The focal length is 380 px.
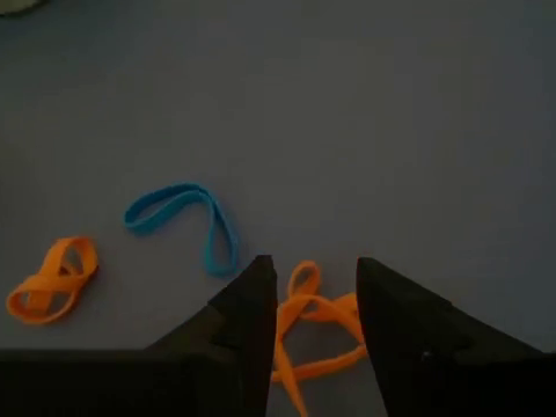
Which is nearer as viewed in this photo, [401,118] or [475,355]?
[475,355]

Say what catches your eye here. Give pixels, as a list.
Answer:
- blue band (200, 194)
- orange band (311, 319)

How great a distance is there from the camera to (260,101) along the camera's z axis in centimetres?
19.5

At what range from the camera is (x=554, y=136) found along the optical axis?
16.8cm

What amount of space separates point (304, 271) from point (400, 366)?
7.7cm

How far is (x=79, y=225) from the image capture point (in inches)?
6.86

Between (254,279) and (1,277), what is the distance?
141 mm

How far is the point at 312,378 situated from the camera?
13.5cm

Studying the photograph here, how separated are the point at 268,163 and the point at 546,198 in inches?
4.79

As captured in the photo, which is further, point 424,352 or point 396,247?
point 396,247

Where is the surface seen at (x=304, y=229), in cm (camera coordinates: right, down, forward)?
(1.1, 0.9, 16.1)

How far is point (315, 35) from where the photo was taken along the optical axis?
0.212m

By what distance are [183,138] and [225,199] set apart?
4.3 cm

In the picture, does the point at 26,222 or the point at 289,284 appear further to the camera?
the point at 26,222

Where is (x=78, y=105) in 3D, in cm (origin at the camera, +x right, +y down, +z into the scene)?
(-11.0, -5.6, 20.7)

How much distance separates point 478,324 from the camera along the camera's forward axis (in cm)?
6.7

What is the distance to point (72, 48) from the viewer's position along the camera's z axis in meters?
0.229

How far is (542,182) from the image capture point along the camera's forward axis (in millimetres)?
159
